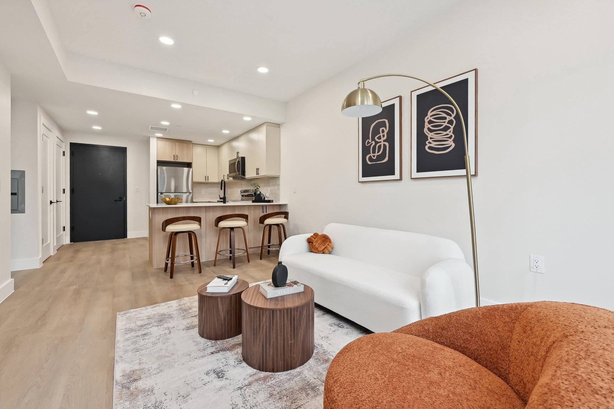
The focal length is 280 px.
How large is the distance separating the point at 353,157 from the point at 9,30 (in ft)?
11.2

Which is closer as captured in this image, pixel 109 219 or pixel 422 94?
pixel 422 94

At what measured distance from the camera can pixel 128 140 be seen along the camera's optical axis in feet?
21.4

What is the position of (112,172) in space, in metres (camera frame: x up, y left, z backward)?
(0.73, 4.53, -6.38)

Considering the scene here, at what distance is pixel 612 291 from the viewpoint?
1744mm

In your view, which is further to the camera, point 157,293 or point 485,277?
point 157,293

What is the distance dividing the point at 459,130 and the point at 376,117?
0.98 metres

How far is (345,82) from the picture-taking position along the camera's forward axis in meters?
3.62

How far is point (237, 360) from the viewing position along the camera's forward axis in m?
1.76

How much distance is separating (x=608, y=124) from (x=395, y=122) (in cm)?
158

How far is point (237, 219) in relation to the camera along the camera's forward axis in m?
4.40

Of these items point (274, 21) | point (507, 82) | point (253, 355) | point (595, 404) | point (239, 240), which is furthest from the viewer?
point (239, 240)

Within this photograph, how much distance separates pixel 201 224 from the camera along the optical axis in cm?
412

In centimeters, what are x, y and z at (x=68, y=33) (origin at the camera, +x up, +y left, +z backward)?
(174, 243, -279)

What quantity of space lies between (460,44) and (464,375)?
2.65 metres

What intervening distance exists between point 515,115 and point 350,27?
1.73m

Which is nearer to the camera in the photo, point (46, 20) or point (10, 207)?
point (46, 20)

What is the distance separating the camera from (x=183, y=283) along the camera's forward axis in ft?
10.8

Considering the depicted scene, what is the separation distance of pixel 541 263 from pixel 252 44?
3.35m

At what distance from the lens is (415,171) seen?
276 centimetres

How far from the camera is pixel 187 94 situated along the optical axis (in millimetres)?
3978

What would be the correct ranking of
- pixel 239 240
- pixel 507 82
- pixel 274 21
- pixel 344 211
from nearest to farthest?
pixel 507 82 → pixel 274 21 → pixel 344 211 → pixel 239 240

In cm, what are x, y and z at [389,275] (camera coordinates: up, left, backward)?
(-58, -67, -225)
